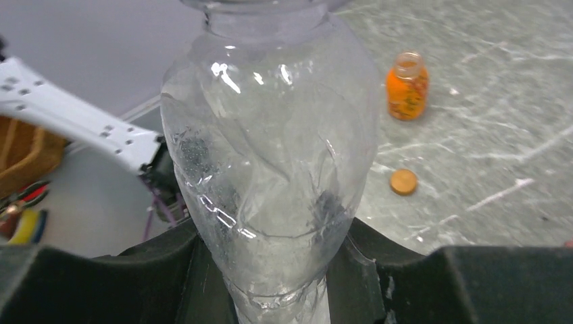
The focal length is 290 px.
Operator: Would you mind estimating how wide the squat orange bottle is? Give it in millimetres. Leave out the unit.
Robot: 60
